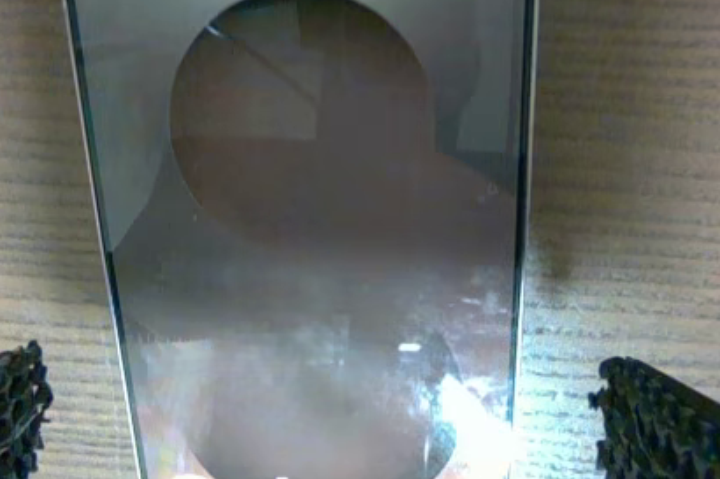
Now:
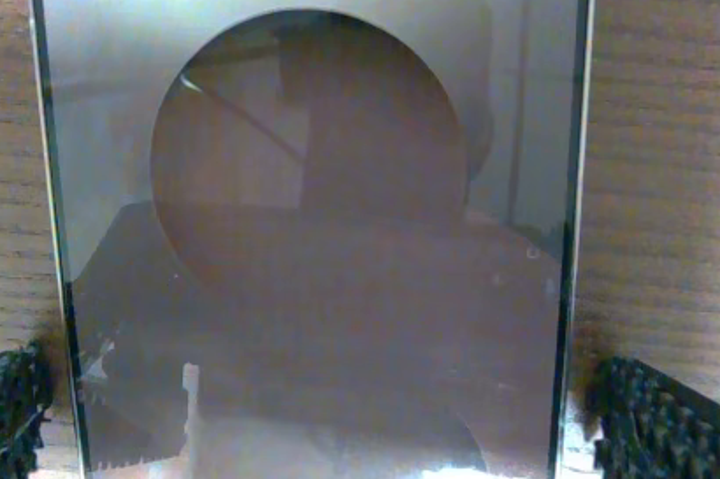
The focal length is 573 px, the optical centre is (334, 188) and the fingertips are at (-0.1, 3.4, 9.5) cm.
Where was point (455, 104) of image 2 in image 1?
[423, 64]
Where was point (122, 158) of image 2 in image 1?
[143, 119]
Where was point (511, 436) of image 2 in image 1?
[479, 341]
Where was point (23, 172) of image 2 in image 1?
[61, 133]
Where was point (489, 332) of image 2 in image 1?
[460, 257]
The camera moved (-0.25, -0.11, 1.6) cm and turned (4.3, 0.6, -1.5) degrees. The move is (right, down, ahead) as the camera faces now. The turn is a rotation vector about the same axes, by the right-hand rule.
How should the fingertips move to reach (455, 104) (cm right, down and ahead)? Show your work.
Match in image 1: (423, 64)
Lens distortion: small
With the camera's turn undone = (423, 64) rotated by (-4.3, -0.6, 1.5) degrees = (418, 111)
Shift in x = 418 − 455 = -37 px
Pixels from centre = 418 − 334 = 84 px
Depth = (focal length × move right − pixels from centre × move ahead) / shift = (573 × (-0.25) − 84 × 1.6) / (-37) = (-143.25 − 134.4) / (-37) = -277.65 / (-37) = 7.5 cm
Right of the camera = (x − centre x) × depth / focal length = (455 − 334) × 7.5 / 573 = 1.6 cm
Down from the camera = (y − centre y) × depth / focal length = (104 − 188) × 7.5 / 573 = -1.1 cm
Offset = (right, down, depth) − fingertips = (1.6, -1.1, 7.5) − (-0.1, 3.4, 9.5) = (1.7, -4.5, -2.0) cm
Would closing now pinch that exact spot? no
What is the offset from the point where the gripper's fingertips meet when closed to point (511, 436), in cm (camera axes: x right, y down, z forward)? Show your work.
Match in image 1: (479, 341)
Lens distortion: small
With the camera's turn undone = (479, 341) rotated by (-4.3, -0.6, 1.5) degrees = (471, 391)
Shift in y = 391 − 436 = -45 px
Pixels from centre = 391 − 188 = 203 px
Depth = (focal length × move down − pixels from centre × move ahead) / shift = (573 × (-0.11) − 203 × 1.6) / (-45) = (-63.03 − 324.8) / (-45) = -387.83 / (-45) = 8.6 cm
Right of the camera = (x − centre x) × depth / focal length = (511 − 334) × 8.6 / 573 = 2.7 cm
Down from the camera = (y − centre y) × depth / focal length = (436 − 188) × 8.6 / 573 = 3.7 cm
Offset = (right, down, depth) − fingertips = (2.7, 3.7, 8.6) − (-0.1, 3.4, 9.5) = (2.8, 0.3, -0.9) cm
Would closing now pinch that exact spot? maybe
